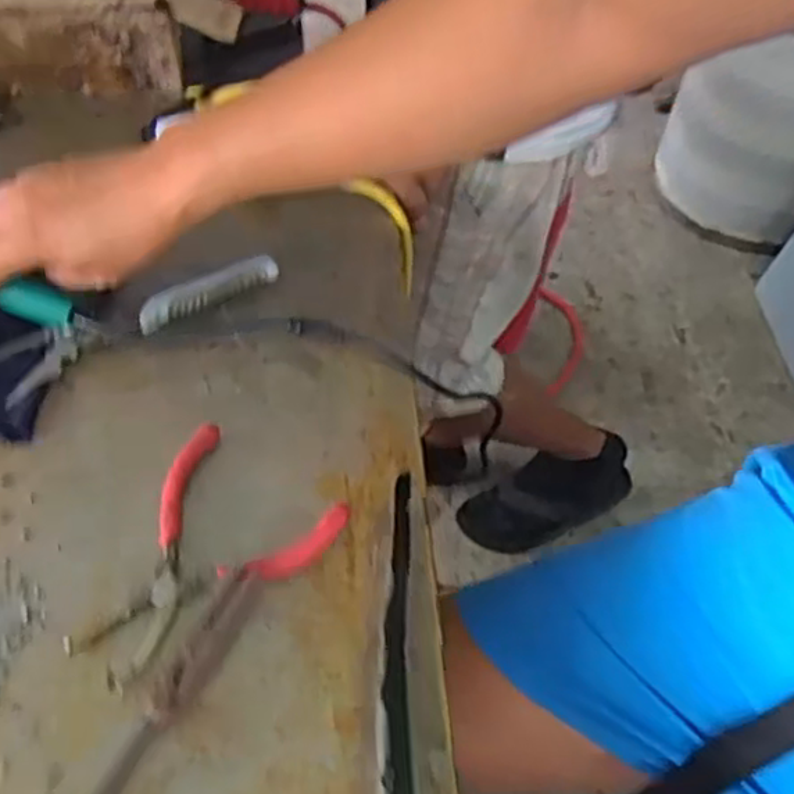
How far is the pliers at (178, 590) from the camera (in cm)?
46.6
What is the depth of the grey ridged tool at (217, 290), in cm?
58.8
